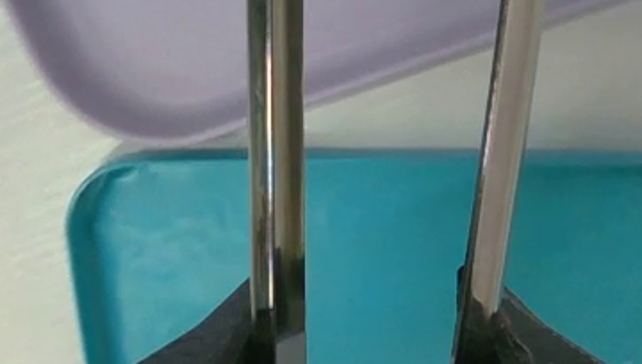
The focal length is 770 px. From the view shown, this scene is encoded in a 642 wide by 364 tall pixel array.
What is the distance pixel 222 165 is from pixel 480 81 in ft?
0.249

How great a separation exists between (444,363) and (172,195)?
0.098 meters

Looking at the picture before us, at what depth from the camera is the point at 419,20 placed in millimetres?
202

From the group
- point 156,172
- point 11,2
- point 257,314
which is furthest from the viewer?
point 156,172

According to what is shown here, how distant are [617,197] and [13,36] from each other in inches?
6.85

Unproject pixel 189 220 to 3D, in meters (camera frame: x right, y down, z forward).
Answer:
(-0.038, 0.011, 0.229)

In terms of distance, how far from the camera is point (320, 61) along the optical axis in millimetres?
209

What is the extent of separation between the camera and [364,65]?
0.208 meters

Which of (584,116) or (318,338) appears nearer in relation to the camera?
(584,116)

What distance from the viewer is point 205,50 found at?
21.1 cm

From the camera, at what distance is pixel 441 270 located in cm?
22.7

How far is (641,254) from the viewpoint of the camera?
219 mm

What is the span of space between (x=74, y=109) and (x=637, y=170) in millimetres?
155

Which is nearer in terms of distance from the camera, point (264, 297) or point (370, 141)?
point (264, 297)

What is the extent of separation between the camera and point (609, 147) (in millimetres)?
211

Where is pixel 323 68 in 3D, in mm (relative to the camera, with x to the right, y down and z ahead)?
(1, -30, 209)

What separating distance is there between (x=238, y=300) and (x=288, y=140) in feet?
0.104

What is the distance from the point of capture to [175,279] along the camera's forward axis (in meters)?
0.236

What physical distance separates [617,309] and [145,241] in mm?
143

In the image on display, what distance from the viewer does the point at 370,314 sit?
0.234m

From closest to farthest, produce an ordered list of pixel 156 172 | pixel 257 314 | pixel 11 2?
1. pixel 257 314
2. pixel 11 2
3. pixel 156 172

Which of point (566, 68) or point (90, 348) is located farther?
point (90, 348)

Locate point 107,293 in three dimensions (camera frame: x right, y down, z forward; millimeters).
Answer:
(-64, 34, 240)
